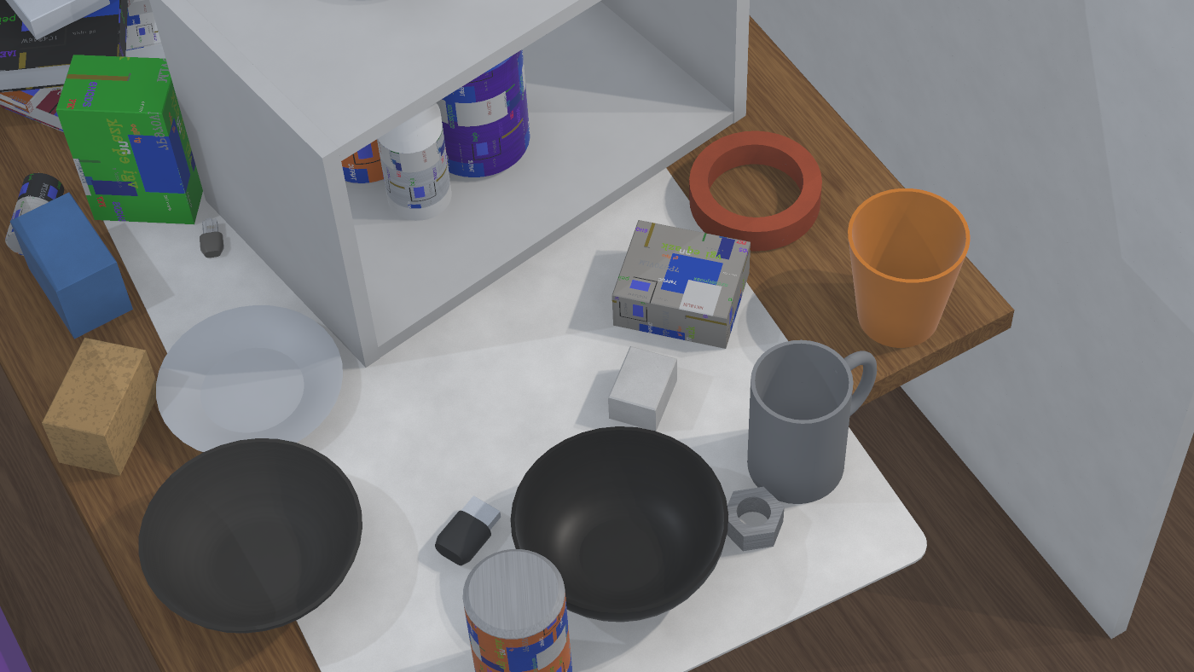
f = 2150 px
The distance from the camera to the box at 101,406 comes out to 1.56 m.
Side to side, the width of the bowl at 250,535 is about 0.16 m.
The bowl at 250,535 is at a depth of 1.55 m.
In real life, the box at 101,406 is about 0.10 m long.
Edge to edge, the box at 101,406 spans 0.07 m.
The Euclidean distance from the bowl at 250,535 to the box at 101,406 measures 0.15 m.
